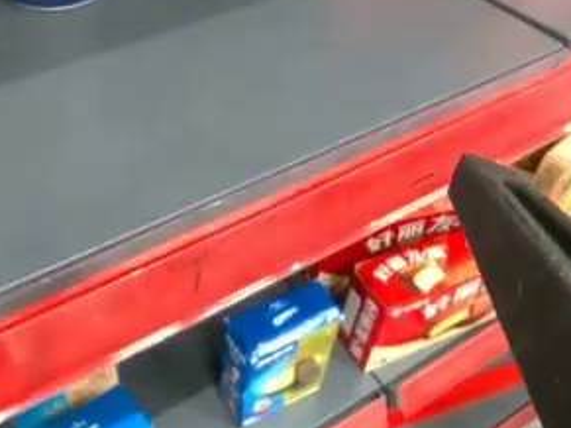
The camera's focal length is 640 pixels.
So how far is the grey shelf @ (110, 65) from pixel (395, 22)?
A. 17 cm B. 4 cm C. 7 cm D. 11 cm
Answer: A
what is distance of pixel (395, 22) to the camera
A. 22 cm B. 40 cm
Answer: B
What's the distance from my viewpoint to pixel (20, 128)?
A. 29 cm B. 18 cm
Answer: A
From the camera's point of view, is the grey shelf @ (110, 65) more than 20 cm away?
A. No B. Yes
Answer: B
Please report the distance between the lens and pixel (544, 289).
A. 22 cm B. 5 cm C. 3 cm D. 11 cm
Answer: D
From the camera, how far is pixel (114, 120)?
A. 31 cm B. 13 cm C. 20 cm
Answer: A
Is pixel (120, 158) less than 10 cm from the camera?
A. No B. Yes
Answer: A
